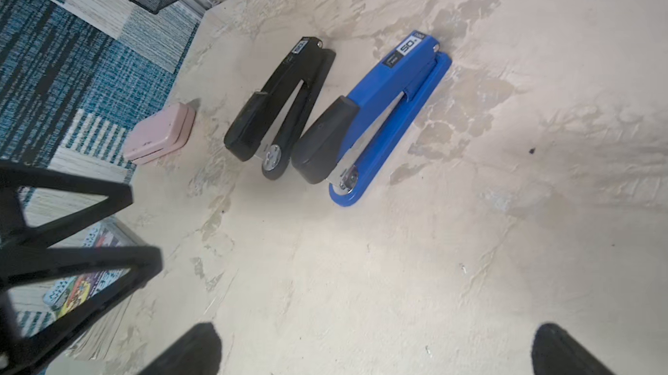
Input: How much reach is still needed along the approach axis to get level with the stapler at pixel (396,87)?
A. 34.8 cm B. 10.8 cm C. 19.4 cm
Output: C
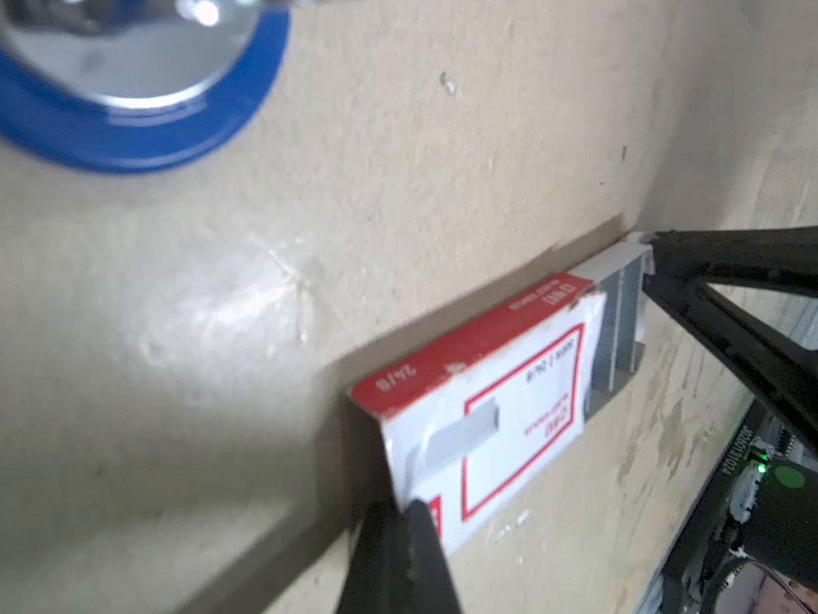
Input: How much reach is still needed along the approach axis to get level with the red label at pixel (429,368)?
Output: 1.5 cm
